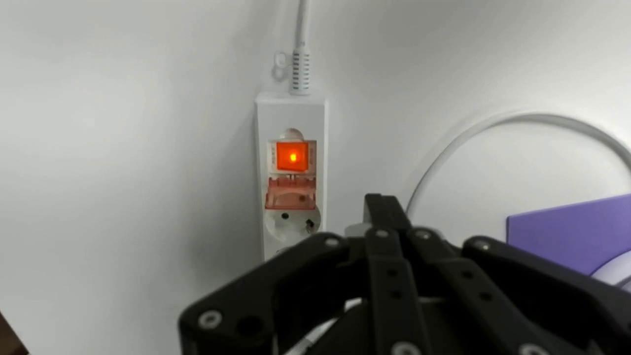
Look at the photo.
The orange switch width? (Unit: centimeters) Tell me briefly.
=> Maybe 2.2 cm.
